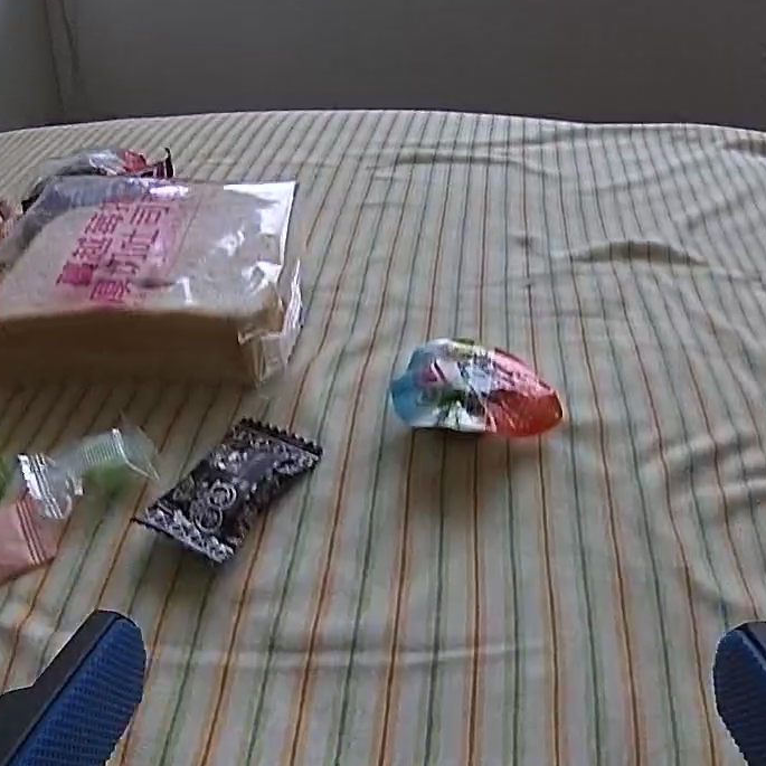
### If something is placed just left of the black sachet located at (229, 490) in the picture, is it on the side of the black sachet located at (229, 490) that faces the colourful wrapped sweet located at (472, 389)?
no

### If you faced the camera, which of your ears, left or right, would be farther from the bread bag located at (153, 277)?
left

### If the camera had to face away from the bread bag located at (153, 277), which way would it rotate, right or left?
right

